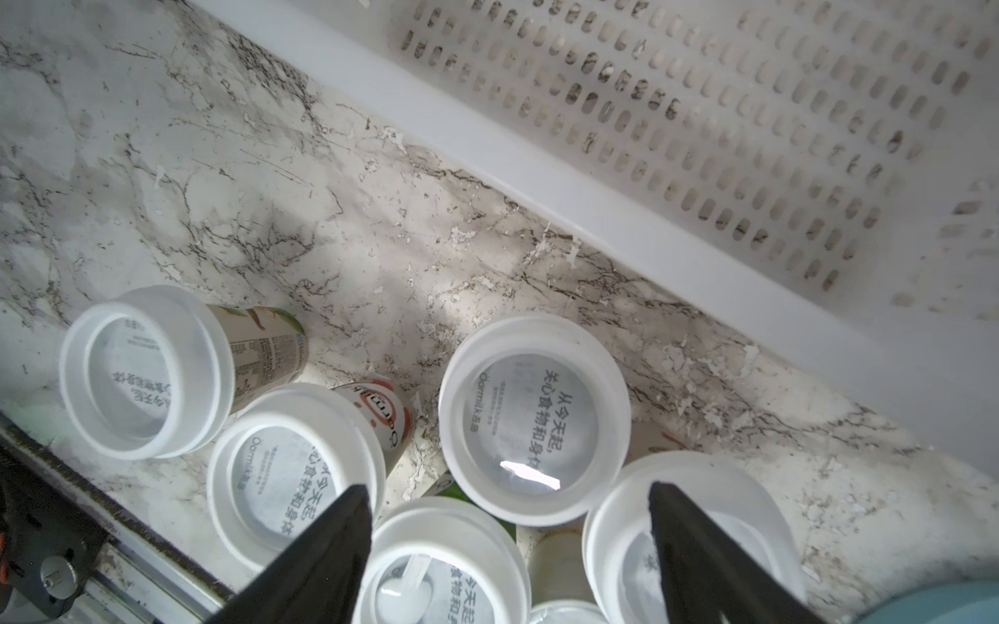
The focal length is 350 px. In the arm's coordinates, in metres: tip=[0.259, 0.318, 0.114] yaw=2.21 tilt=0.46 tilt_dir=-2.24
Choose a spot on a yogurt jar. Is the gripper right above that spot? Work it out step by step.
Yogurt jar: pixel (532, 406)
Going straight down, the gripper lands at: (515, 456)
Gap right in the image ≈ 0.006 m
Gap up in the image ≈ 0.018 m
Image right, in the arm's axes = (cos(yaw), sin(yaw)) = (cos(2.21), sin(2.21)) = (-0.597, 0.803)
Image up, in the arm's axes = (-sin(yaw), cos(yaw)) = (-0.803, -0.597)
Move = gap right · image right + gap up · image up = 0.006 · (-0.597, 0.803) + 0.018 · (-0.803, -0.597) = (-0.018, -0.006) m
Target = tip + move = (0.259, 0.318) + (-0.018, -0.006) = (0.241, 0.312) m
Distance to move = √((-0.018)² + (-0.006)²) = 0.019 m
Lined up (within 0.02 m)? 0.019 < 0.02, so yes
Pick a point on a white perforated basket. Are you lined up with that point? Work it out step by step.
White perforated basket: pixel (765, 146)
Going straight down, the gripper lands at: (515, 456)
Gap right in the image ≈ 0.116 m
Gap up in the image ≈ 0.124 m
Image right, in the arm's axes = (cos(yaw), sin(yaw)) = (cos(2.21), sin(2.21)) = (-0.597, 0.803)
Image up, in the arm's axes = (-sin(yaw), cos(yaw)) = (-0.803, -0.597)
Move = gap right · image right + gap up · image up = 0.116 · (-0.597, 0.803) + 0.124 · (-0.803, -0.597) = (-0.169, 0.019) m
Target = tip + move = (0.259, 0.318) + (-0.169, 0.019) = (0.090, 0.337) m
Distance to move = √((-0.169)² + 0.019²) = 0.170 m
Lined up (within 0.02 m)? 0.170 ≥ 0.02, so no
